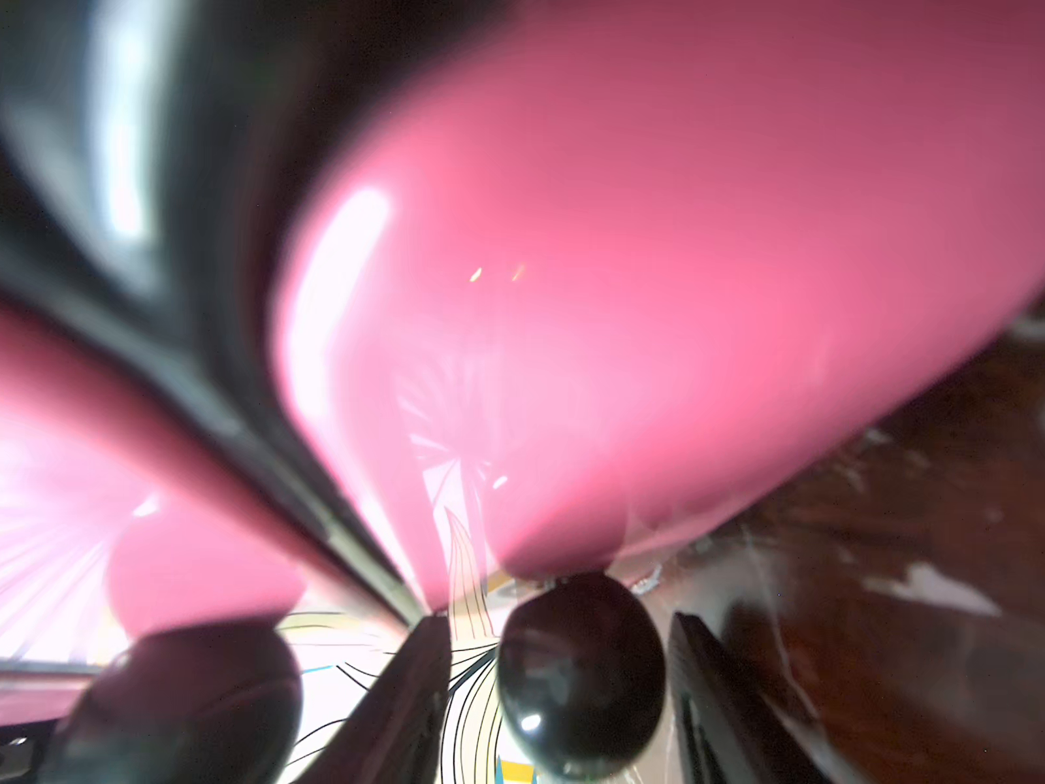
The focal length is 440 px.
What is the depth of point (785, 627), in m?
0.073
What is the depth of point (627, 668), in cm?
7.5
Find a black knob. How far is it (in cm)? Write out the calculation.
Location: (588, 673)
Edges: (507, 723), (658, 636)
Size in the image = sqrt((658 - 507)^2 + (723 - 636)^2) = 174 px
True size ≈ 2.9 cm
Depth = focal length * true size / size in the image = 440 * 2.9 / 174 = 7.3 cm
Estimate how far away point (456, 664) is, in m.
0.507
